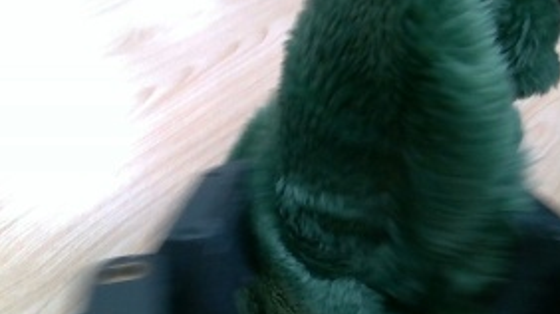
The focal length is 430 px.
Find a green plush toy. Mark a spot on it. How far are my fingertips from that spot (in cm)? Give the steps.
Where the fingertips would meet: at (346, 217), depth: about 11.4 cm
Green plush toy: at (378, 144), depth: about 8.4 cm
Forward = object depth - fingertip depth = 8.4 - 11.4 = -3.0 cm
Right of the fingertips: about 0.4 cm
Down from the fingertips: about -1.6 cm
Straight-line distance = sqrt(forward^2 + right^2 + down^2) = sqrt((-3.0)^2 + 0.4^2 + (-1.6)^2) = 3.4 cm
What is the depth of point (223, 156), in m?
0.27
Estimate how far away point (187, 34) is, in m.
0.35
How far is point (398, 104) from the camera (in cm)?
7.9
